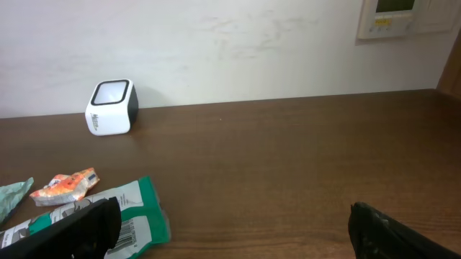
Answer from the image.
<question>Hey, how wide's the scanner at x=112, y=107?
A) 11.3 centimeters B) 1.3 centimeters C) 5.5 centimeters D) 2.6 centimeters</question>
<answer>A</answer>
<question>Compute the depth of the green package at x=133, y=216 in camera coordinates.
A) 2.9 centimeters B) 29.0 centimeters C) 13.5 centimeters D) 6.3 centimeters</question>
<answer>B</answer>
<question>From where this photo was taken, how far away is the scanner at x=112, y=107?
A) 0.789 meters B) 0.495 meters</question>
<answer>B</answer>
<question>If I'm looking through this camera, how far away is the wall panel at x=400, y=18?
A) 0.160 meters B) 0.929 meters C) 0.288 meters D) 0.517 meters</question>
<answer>D</answer>
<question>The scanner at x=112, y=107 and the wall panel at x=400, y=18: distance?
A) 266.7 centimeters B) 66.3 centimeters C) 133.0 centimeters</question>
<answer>B</answer>
